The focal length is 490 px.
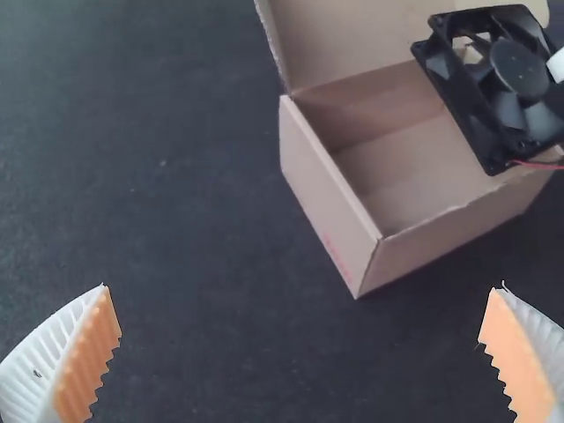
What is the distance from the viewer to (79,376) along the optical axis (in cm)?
9.3

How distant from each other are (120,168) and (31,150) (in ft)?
0.366

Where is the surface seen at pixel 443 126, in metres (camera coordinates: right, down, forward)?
(0.131, -0.088, 0.434)

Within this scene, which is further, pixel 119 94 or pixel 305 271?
pixel 119 94

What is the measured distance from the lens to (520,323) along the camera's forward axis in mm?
104

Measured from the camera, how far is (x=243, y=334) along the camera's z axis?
33.1 centimetres

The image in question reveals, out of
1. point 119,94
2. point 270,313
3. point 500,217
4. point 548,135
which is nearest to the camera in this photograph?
point 548,135

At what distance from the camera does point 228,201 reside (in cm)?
38.4

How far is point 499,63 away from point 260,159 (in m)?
0.228

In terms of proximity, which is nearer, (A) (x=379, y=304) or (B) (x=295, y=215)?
(A) (x=379, y=304)

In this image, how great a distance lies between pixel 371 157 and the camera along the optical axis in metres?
0.410

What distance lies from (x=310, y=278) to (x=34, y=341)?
270mm

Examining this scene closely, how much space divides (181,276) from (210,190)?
3.03 inches

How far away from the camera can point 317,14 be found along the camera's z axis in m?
0.310

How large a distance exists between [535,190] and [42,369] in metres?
0.366

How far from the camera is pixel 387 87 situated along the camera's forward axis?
0.368 m

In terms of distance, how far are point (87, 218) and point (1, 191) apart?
0.371 ft

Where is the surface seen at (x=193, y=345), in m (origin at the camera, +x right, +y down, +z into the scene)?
(-0.078, 0.087, 0.324)

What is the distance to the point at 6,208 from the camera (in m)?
0.369

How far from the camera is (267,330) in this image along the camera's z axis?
0.333 meters

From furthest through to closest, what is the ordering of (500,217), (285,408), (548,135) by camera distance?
(500,217)
(285,408)
(548,135)

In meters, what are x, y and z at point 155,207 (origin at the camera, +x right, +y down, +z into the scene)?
(-0.120, -0.010, 0.377)

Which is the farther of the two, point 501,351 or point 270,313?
point 270,313
